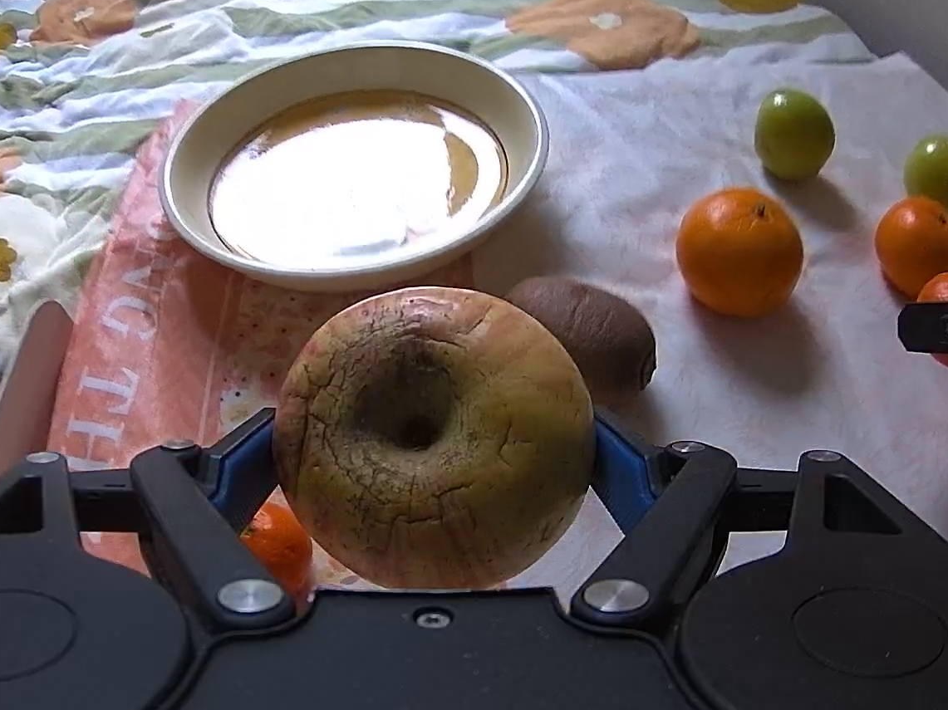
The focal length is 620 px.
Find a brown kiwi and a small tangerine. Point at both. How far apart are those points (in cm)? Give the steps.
Brown kiwi: at (588, 332), depth ≈ 22.2 cm
Small tangerine: at (278, 544), depth ≈ 18.0 cm
Gap in the image plane ≈ 12.4 cm
Depth gap = 22.2 - 18.0 = 4.2 cm
Straight-line distance = sqrt(gap in the image plane^2 + depth gap^2) = sqrt(12.4^2 + 4.2^2) = 13.1 cm
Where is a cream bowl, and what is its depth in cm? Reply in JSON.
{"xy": [356, 100], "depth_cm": 38.0}
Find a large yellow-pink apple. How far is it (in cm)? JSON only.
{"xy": [434, 436], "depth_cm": 11.5}
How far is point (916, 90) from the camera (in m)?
0.398
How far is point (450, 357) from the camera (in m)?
0.118
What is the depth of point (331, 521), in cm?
11.2
